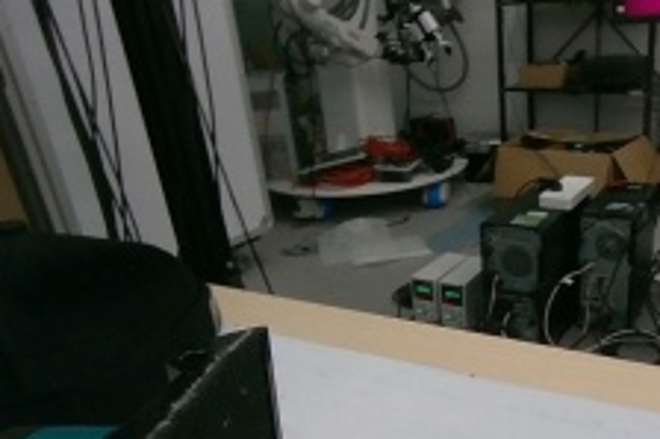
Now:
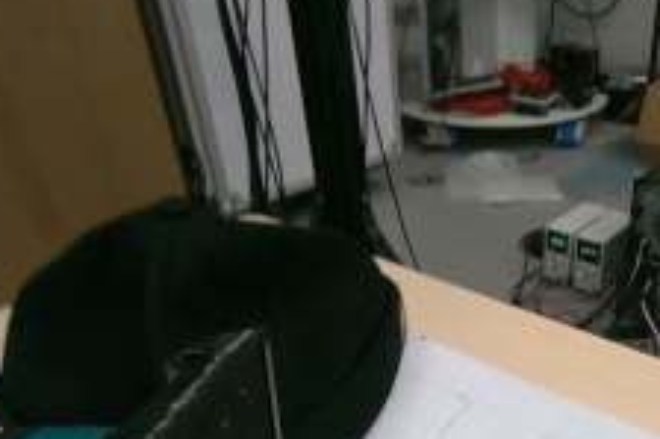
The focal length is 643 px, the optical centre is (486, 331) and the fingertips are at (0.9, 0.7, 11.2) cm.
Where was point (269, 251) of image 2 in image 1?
[93, 259]
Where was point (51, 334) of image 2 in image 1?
out of view
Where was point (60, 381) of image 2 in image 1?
out of view
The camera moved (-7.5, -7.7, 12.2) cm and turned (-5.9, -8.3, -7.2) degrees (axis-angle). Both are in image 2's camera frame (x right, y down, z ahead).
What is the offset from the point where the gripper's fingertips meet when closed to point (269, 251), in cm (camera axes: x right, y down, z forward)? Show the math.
Same point in image 1: (93, 259)
Lens distortion: small
Corrected for the turn = (93, 259) rotated by (5.9, 8.3, 7.2) degrees = (220, 158)
Shift in y = 158 - 251 = -93 px
Pixels from centre = 158 - 331 = -173 px
Depth = (focal length * move down - pixels from centre * move ahead) / shift = (643 * (-7.7) - (-173) * 12.2) / (-93) = (-4951.1 - (-2110.6)) / (-93) = -2840.5 / (-93) = 30.5 cm
Right of the camera = (x - centre x) * depth / focal length = (269 - 486) * 30.5 / 643 = -10.3 cm
Down from the camera = (y - centre y) * depth / focal length = (251 - 331) * 30.5 / 643 = -3.8 cm
From the fingertips = (right, down, depth) - fingertips = (-10.3, -3.8, 30.5) - (0.9, 0.7, 11.2) = (-11.2, -4.5, 19.3) cm
Is that point where the fingertips would close? no
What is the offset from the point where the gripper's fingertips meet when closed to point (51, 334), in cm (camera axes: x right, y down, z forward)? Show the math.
Same point in image 1: out of view, so can't triangulate
Estimated depth ≈ 28.6 cm
Right of the camera ≈ -19.5 cm
Down from the camera ≈ 0.1 cm
From the fingertips = (right, down, depth) - fingertips = (-19.5, 0.1, 28.6) - (0.9, 0.7, 11.2) = (-20.4, -0.6, 17.4) cm
Is that point where the fingertips would close? no
